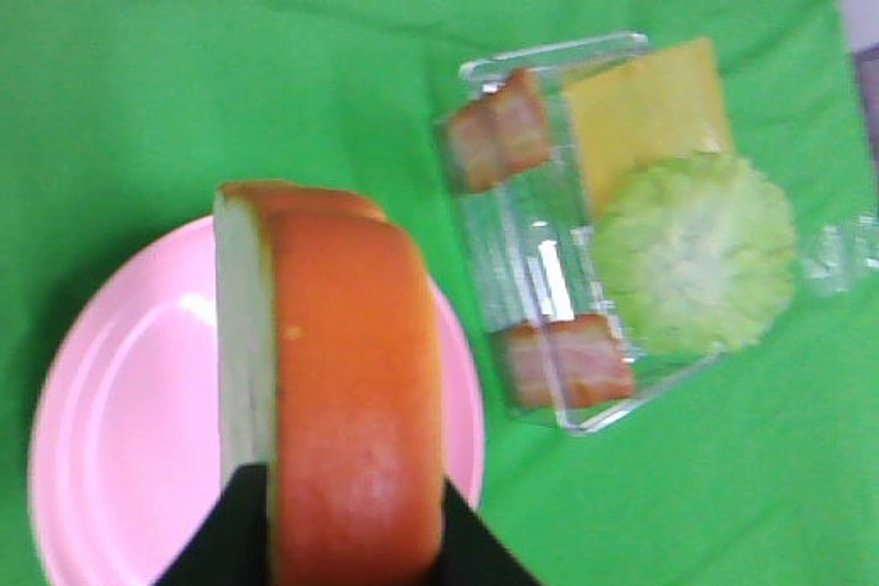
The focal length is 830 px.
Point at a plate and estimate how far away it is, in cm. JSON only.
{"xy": [126, 420], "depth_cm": 33.7}
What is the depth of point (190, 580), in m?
0.085
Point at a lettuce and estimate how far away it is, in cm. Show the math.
Location: (696, 233)
Opposite edges: (694, 155), (694, 352)
Span in pixels = 352 − 155 = 197 px
True span ≈ 11.2 cm
Distance from the camera = focal length × true span ÷ span in pixels = 830 × 11.2 ÷ 197 = 47.2 cm
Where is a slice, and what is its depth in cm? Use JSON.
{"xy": [330, 374], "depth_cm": 8.5}
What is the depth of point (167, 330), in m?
0.349
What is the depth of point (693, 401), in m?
0.541
